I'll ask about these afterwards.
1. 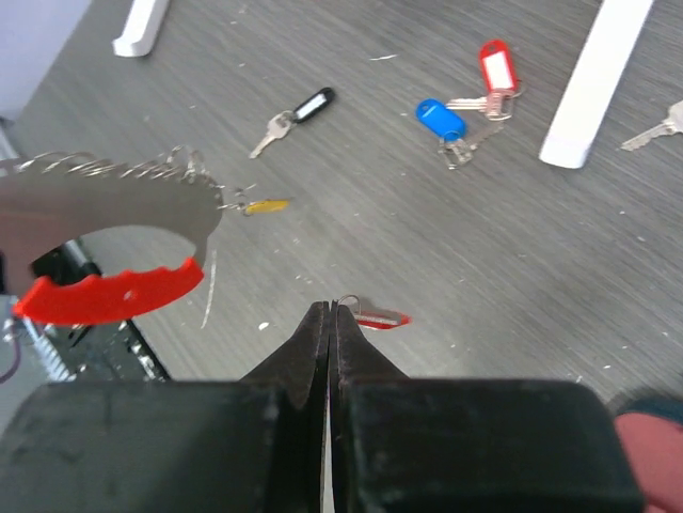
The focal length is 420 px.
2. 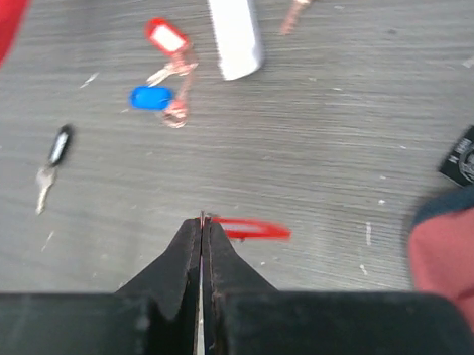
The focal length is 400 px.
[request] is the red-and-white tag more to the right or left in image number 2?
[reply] left
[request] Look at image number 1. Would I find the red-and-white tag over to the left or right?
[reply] right
